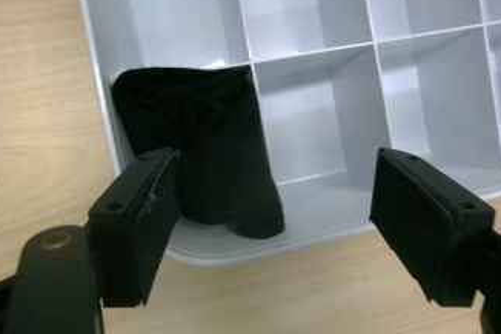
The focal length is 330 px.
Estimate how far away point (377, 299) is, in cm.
22.7
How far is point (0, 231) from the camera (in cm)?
18.7
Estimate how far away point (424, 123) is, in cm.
22.4
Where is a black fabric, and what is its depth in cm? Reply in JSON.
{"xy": [186, 108], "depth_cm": 13.2}
